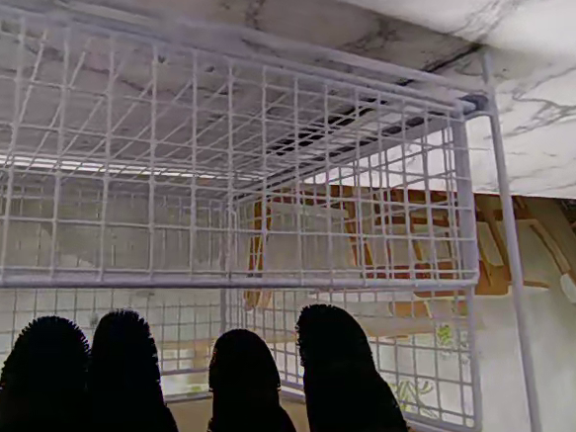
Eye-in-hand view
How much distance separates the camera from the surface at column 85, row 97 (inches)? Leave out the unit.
10.9

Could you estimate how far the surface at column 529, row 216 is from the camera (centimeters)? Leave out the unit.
94.3

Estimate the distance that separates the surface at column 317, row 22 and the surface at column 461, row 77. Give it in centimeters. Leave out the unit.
10.0

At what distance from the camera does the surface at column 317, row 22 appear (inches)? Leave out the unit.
8.5

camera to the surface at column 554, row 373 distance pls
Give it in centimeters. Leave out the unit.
82.7

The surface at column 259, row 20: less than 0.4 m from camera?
yes

